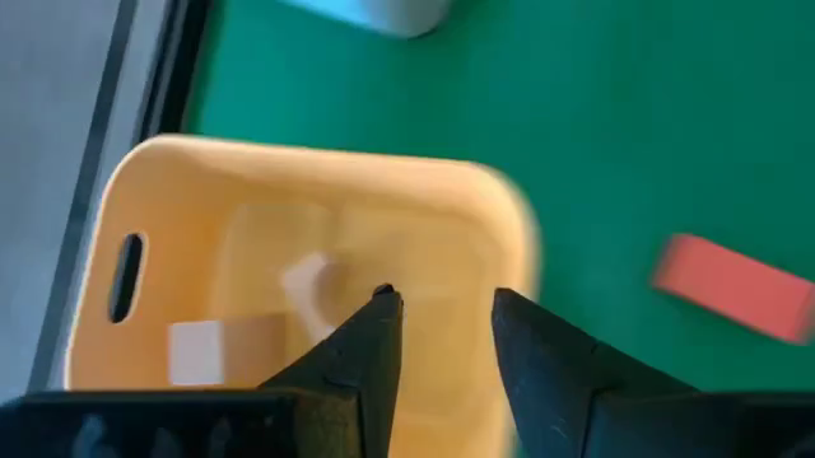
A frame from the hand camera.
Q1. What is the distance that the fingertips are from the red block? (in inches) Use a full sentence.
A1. The Euclidean distance from the gripper fingertips to the red block is 6.7 inches.

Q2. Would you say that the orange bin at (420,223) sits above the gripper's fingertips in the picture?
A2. Yes.

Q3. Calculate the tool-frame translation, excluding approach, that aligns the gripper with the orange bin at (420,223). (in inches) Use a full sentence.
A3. To center the orange bin at (420,223) on the tool axis, the gripper moves 0.2 inches left and 0.8 inches down.

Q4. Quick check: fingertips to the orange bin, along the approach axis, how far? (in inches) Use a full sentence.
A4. The approach-axis offset between the TCP and the orange bin is 5.1 inches.

